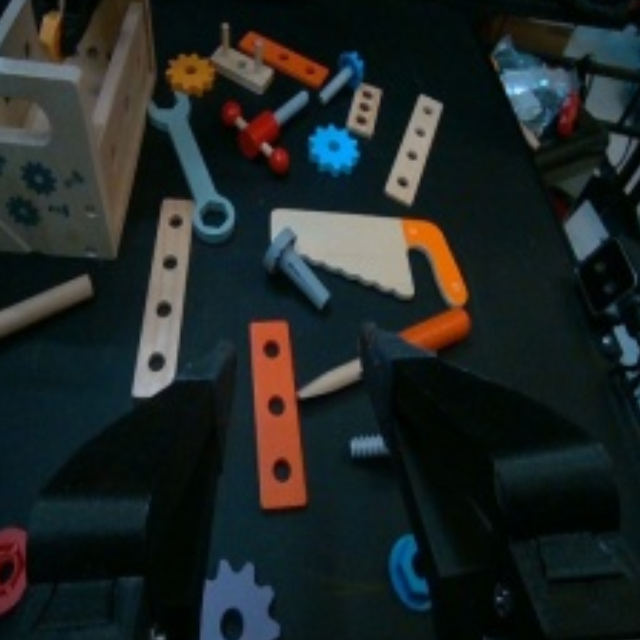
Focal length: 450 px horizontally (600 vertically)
- the orange strip at x=281, y=478 breadth (centimetres): 2.8
